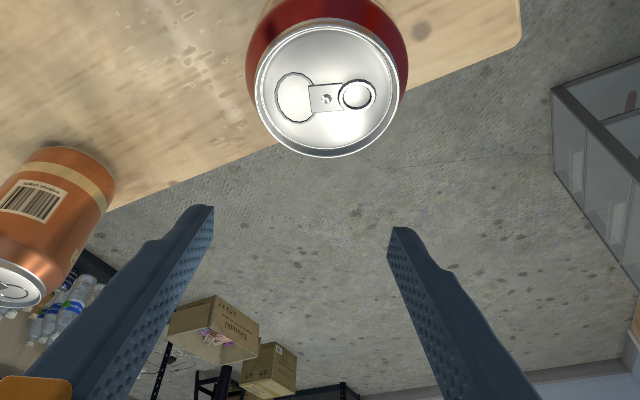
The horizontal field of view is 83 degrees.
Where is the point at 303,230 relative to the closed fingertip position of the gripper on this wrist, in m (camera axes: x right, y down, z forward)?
(-0.068, 0.124, 1.487)

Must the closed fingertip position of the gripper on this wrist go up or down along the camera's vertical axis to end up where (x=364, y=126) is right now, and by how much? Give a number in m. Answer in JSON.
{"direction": "up", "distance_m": 0.045}

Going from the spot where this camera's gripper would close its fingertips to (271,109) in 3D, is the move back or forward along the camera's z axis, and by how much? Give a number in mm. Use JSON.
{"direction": "back", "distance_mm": 25}

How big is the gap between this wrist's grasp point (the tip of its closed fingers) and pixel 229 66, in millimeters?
142

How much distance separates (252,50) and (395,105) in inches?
2.27

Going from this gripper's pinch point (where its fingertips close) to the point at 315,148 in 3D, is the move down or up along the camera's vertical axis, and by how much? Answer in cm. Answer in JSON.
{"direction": "up", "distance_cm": 3.7}

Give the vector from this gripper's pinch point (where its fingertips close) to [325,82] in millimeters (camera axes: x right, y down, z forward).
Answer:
(10, -59, -33)

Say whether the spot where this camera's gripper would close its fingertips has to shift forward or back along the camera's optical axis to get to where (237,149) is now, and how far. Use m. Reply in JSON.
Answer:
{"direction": "forward", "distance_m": 0.127}

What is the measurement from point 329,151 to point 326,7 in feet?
0.183

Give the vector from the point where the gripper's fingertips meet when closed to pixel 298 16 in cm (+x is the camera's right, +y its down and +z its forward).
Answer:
(0.0, -7.7, -4.4)

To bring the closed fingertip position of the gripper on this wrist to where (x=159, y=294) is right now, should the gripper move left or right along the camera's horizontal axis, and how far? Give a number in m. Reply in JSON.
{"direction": "left", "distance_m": 0.037}

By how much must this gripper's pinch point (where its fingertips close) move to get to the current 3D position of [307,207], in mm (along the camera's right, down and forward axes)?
(-46, 17, 1383)

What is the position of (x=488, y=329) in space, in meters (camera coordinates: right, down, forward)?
(0.048, 0.037, 0.103)

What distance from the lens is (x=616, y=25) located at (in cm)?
102.8

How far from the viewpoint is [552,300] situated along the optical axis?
2.060m

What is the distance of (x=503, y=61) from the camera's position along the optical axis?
1103 mm

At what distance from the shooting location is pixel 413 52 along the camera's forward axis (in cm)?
23.8

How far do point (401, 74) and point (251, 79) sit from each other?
0.057 m

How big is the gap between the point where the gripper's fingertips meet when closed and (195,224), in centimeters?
4.9

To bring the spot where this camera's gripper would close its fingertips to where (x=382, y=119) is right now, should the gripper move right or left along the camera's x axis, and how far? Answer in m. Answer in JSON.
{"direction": "right", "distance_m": 0.033}
